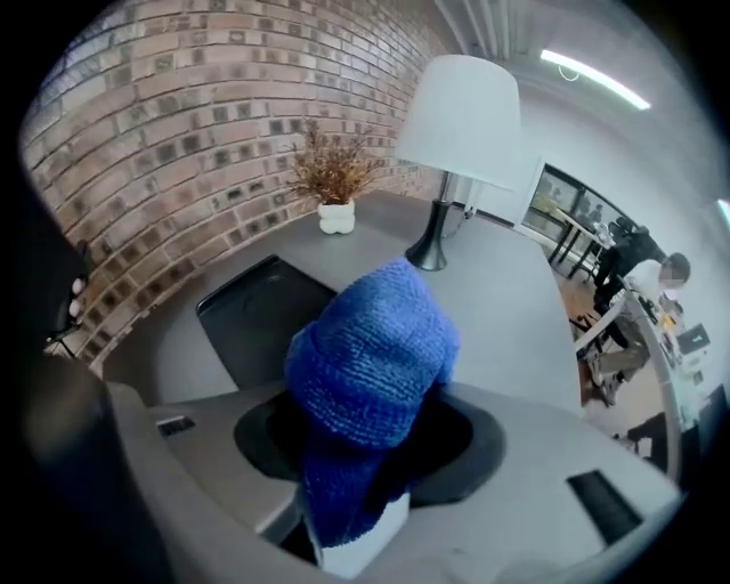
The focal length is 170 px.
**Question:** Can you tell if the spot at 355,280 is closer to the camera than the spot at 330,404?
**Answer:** No.

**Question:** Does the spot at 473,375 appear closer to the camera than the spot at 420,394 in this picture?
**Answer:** No.

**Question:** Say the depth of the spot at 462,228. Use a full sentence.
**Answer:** The camera sees the spot at 462,228 at a depth of 52.6 centimeters.

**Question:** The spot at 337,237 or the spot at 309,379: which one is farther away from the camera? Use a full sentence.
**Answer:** As for the spot at 337,237 and the spot at 309,379, the farther away is the spot at 337,237.

